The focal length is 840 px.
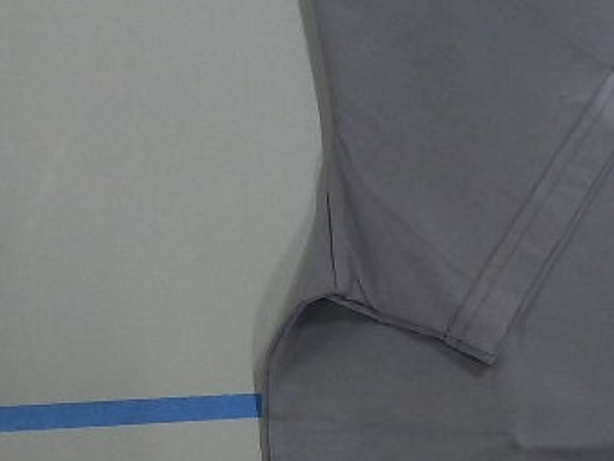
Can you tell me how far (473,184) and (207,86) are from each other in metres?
0.129

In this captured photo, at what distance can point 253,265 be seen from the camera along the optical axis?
1.208 feet

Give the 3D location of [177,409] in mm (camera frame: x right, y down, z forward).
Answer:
(-52, 72, 343)

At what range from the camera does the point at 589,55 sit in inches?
16.66

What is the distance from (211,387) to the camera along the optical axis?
347 mm

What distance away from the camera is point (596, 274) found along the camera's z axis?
37.8cm

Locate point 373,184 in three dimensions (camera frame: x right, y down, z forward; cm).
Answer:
(3.0, -2.1, 38.6)

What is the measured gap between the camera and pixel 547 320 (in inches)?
14.48

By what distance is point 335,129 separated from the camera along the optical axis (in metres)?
0.396

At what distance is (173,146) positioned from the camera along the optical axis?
386 millimetres

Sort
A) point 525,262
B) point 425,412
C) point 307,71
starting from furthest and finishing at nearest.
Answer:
point 307,71 > point 525,262 > point 425,412

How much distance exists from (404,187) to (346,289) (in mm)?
57

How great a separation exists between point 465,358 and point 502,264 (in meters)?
0.048

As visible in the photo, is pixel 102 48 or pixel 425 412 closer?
pixel 425 412

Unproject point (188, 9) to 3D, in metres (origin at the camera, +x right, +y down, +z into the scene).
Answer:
(-0.055, -0.102, 0.412)

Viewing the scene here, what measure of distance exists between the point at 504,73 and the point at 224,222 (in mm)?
156

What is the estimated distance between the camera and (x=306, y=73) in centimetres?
40.6

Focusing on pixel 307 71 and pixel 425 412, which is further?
pixel 307 71

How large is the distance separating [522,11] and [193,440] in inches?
10.39

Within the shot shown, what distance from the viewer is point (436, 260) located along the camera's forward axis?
374mm

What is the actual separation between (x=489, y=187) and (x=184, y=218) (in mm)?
139

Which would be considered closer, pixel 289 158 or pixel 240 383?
pixel 240 383

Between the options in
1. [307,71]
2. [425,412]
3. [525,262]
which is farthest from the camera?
[307,71]
